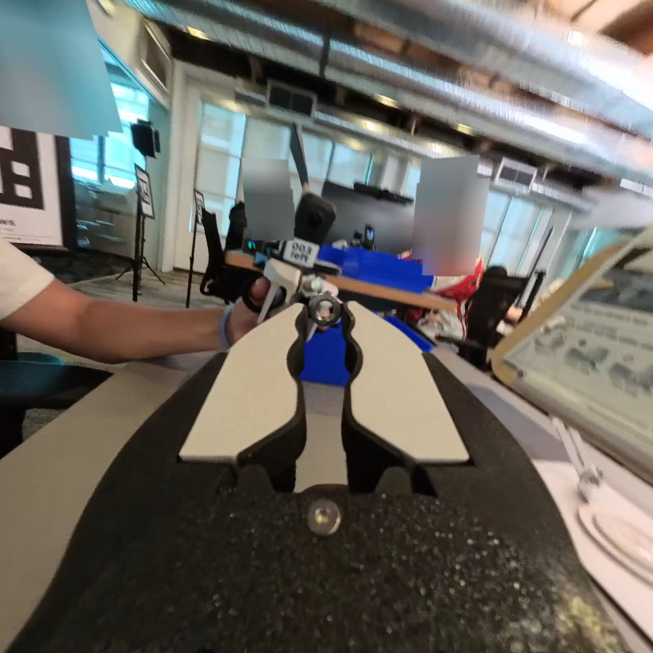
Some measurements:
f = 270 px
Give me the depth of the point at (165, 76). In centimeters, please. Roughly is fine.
Depth: 376 cm.
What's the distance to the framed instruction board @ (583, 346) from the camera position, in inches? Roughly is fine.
I'd estimate 12 in.
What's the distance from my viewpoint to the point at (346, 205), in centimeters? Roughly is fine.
I'd say 382 cm.
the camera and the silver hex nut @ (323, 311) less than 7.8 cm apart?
no
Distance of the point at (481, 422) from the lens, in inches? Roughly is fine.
Close to 3 in.
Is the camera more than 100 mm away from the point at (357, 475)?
yes
